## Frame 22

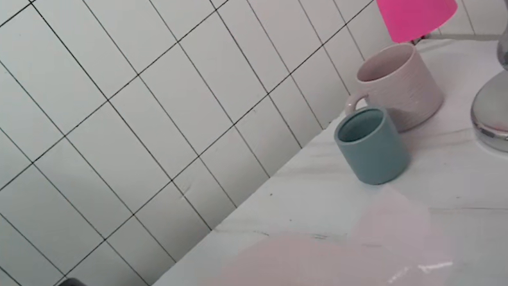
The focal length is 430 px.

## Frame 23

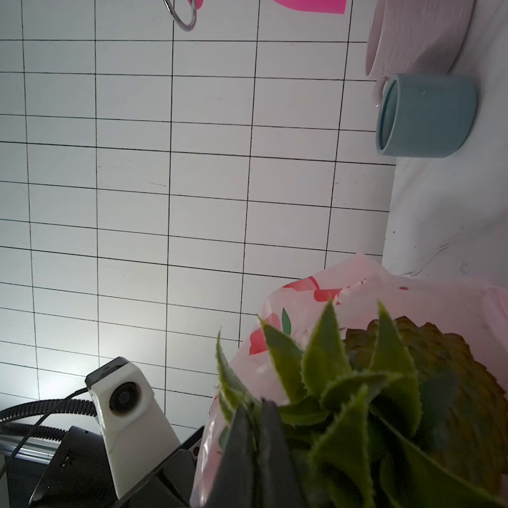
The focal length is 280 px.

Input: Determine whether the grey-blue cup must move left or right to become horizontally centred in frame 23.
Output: left
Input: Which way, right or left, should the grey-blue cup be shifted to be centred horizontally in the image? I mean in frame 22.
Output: left
